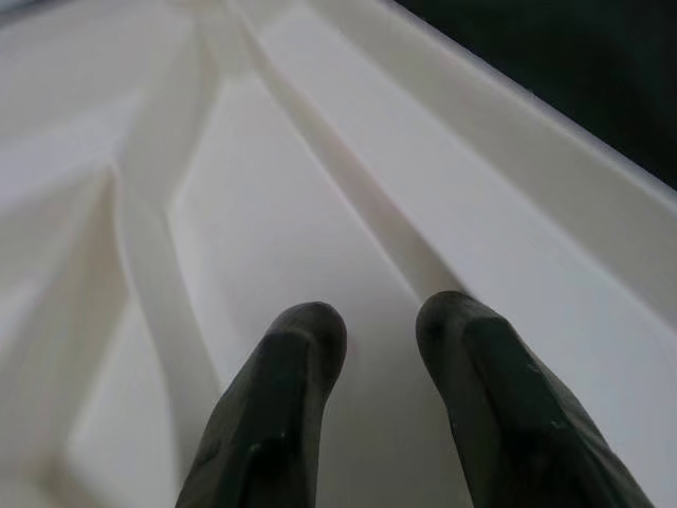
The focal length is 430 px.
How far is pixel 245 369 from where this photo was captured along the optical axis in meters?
0.070

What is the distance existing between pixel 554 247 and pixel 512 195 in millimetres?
19

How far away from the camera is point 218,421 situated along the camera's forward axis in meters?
0.064

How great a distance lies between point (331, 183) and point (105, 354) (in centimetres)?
8.4

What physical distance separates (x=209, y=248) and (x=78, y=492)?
2.84 inches

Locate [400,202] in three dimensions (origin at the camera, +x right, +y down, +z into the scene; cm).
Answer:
(1.7, -1.6, 13.1)

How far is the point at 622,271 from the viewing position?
110mm

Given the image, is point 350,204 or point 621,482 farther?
point 350,204

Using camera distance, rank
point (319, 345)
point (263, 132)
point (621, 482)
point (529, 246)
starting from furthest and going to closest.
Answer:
point (263, 132), point (529, 246), point (319, 345), point (621, 482)

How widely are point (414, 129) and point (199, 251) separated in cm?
8.0

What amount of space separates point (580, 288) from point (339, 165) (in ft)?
0.267

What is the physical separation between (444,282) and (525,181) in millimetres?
39

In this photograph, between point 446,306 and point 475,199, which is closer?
point 446,306

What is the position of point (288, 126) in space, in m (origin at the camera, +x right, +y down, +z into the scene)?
(-0.021, -0.047, 0.161)

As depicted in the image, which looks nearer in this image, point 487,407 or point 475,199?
point 487,407

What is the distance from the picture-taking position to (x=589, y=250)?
0.373 feet

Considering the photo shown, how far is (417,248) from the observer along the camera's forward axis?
0.406 ft

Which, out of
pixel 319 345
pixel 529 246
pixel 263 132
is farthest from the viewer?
pixel 263 132

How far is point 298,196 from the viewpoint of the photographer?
0.476 ft

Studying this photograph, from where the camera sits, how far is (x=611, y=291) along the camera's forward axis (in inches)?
4.28

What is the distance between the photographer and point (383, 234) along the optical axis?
0.130 m

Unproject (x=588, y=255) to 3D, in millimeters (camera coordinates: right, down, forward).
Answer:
(64, 0, 113)

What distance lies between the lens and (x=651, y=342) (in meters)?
0.102
